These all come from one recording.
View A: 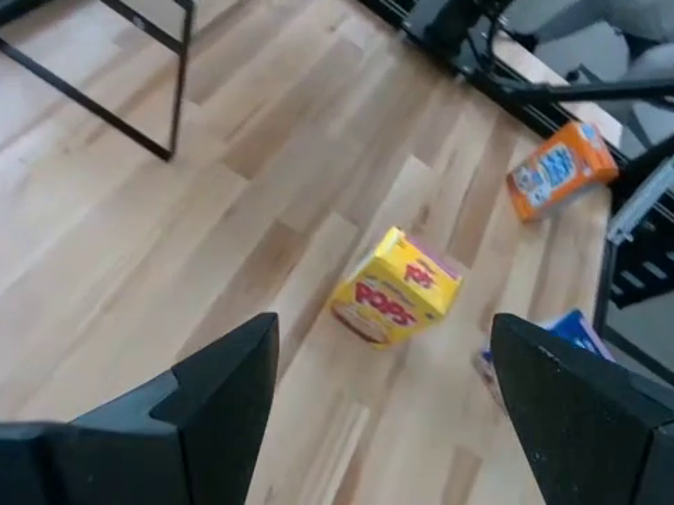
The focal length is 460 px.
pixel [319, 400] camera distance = 41 centimetres
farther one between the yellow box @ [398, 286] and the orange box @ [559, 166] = the orange box
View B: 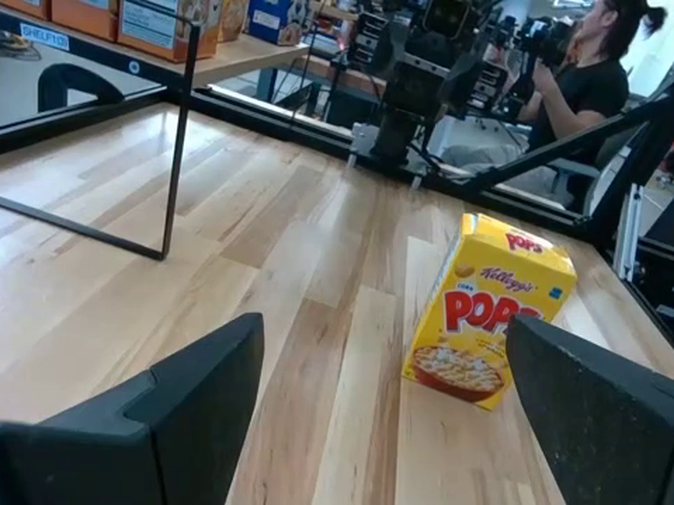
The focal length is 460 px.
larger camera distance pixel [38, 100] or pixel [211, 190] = pixel [38, 100]
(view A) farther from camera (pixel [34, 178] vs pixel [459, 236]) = pixel [459, 236]
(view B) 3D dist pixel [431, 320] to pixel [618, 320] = 34 centimetres
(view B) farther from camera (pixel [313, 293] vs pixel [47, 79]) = pixel [47, 79]
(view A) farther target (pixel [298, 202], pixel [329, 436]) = pixel [298, 202]
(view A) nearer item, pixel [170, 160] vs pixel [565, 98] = pixel [170, 160]
